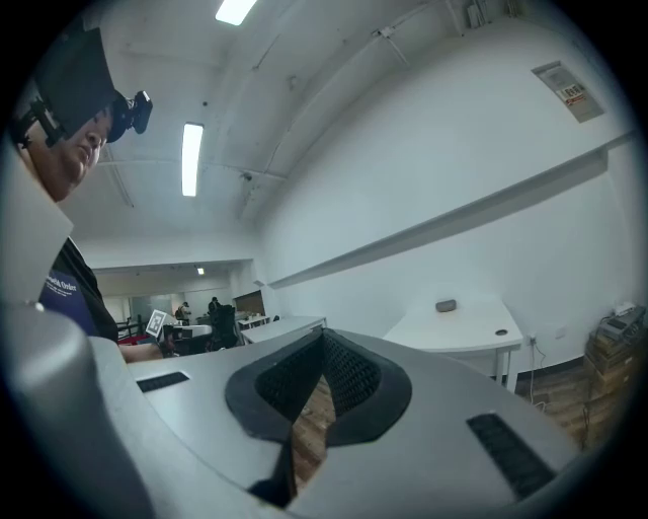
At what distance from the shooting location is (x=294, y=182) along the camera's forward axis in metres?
2.466

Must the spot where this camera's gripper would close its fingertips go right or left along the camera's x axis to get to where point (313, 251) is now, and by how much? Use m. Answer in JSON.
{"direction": "left", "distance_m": 0.134}

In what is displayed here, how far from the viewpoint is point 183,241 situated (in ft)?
9.037

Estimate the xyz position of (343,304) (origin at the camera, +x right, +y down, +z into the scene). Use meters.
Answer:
(0.284, 0.644, 2.045)

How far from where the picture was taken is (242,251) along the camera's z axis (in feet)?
11.565

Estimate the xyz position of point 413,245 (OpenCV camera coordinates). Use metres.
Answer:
(0.867, -0.116, 1.338)

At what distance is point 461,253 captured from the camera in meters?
1.020

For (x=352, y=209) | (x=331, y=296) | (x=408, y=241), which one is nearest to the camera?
(x=408, y=241)

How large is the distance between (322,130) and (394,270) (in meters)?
2.128

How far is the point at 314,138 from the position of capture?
1941 mm

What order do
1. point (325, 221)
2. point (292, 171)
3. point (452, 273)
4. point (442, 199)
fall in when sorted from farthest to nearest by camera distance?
point (292, 171) > point (325, 221) > point (452, 273) > point (442, 199)

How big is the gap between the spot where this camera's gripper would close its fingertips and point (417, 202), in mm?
1389

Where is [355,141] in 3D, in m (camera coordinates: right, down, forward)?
(0.378, -1.348, 1.497)

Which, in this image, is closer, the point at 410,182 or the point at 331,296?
the point at 410,182

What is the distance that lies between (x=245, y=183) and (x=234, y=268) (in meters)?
5.121

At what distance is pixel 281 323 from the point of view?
7.940 feet

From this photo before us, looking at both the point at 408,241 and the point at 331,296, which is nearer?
the point at 408,241

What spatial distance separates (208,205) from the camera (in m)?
2.990

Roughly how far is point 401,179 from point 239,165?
2642mm

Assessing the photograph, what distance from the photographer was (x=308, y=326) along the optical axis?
2.062 metres

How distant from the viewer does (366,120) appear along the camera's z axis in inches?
53.51

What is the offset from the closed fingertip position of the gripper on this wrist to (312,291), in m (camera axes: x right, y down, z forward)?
(-0.176, 0.514, 2.437)

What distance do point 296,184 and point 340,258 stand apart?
148.5 centimetres

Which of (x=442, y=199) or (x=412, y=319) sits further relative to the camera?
(x=412, y=319)

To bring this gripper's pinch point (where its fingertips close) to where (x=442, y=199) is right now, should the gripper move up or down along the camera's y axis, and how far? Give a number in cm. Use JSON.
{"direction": "up", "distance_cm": 50.8}

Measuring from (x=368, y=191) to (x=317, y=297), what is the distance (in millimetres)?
1762

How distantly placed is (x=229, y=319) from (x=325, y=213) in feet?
10.562
